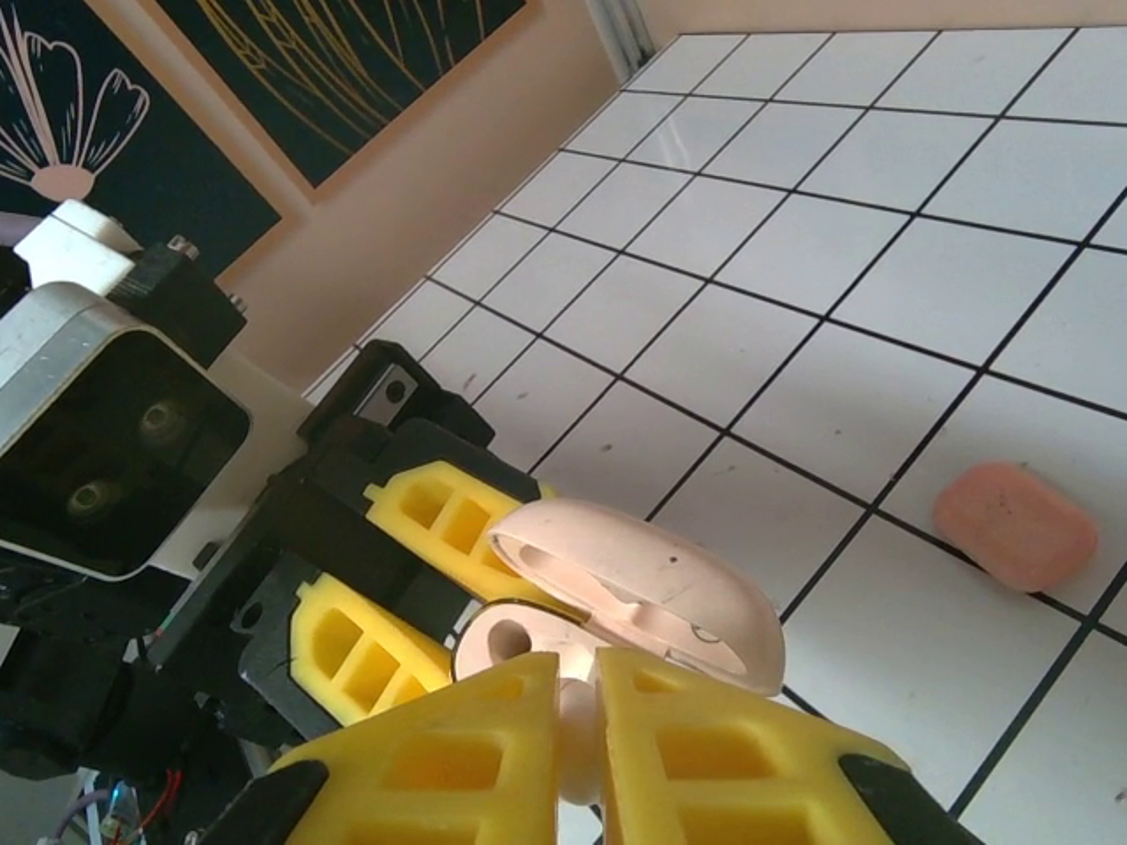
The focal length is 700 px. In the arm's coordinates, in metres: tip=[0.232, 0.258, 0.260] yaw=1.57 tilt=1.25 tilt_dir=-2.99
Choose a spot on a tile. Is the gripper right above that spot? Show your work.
Tile: pixel (851, 405)
Where the gripper would land: (578, 686)
Offset right in the picture ≈ 0.066 m
Offset up in the picture ≈ 0.239 m
Picture right, in the arm's axes = (cos(yaw), sin(yaw)) = (cos(1.57), sin(1.57)) = (0.001, 1.000)
Picture up, in the arm's axes = (-sin(yaw), cos(yaw)) = (-1.000, 0.001)
Move = offset right · picture right + offset up · picture up = 0.066 · (0.001, 1.000) + 0.239 · (-1.000, 0.001) = (-0.239, 0.066) m
Target = tip + move = (0.232, 0.258) + (-0.239, 0.066) = (-0.007, 0.324) m
Distance to move = √((-0.239)² + 0.066²) = 0.248 m
Lined up (within 0.02 m)? 0.248 ≥ 0.02, so no
